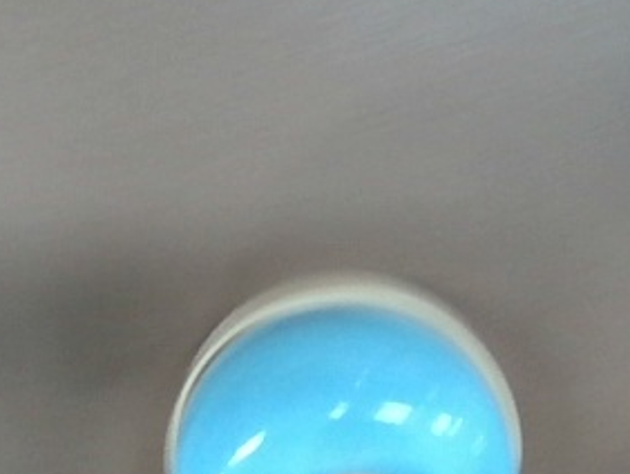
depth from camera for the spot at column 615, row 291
16.3 centimetres.
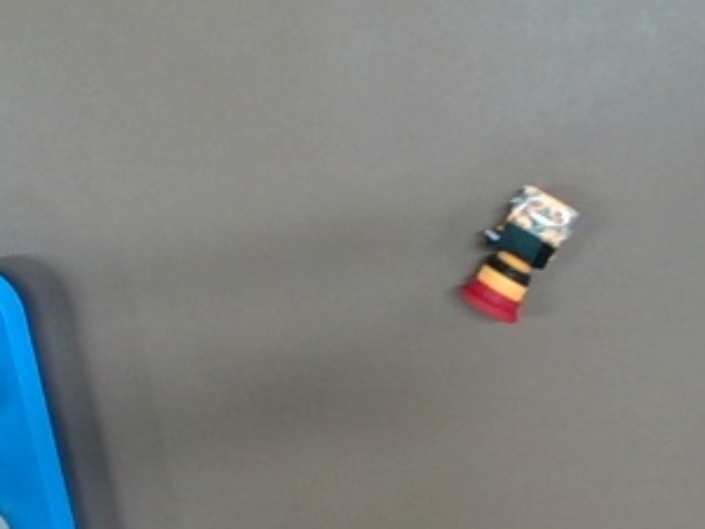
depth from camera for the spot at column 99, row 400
59.8 centimetres.
